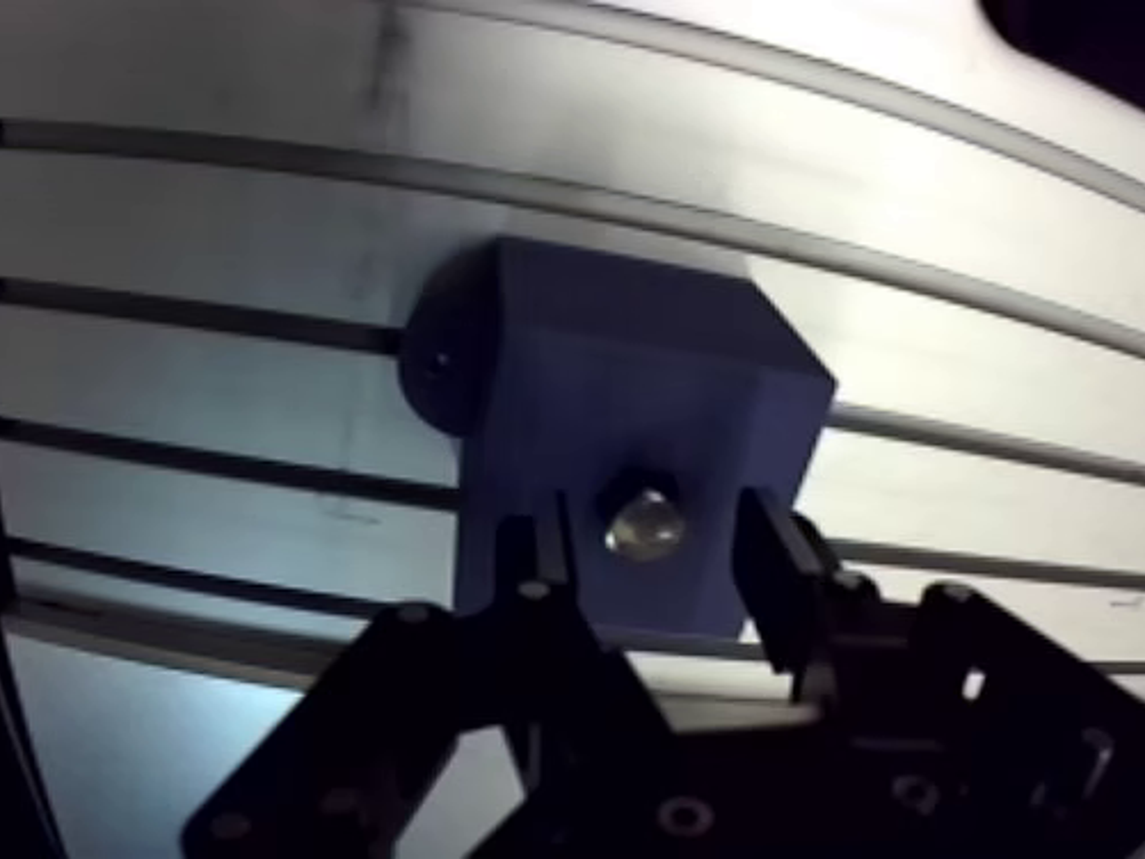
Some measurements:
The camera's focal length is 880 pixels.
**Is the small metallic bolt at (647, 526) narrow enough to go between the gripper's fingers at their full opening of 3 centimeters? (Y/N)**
Y

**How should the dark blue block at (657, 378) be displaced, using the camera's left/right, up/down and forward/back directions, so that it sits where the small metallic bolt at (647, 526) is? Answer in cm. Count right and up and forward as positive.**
(-0.1, -3.1, +0.8)

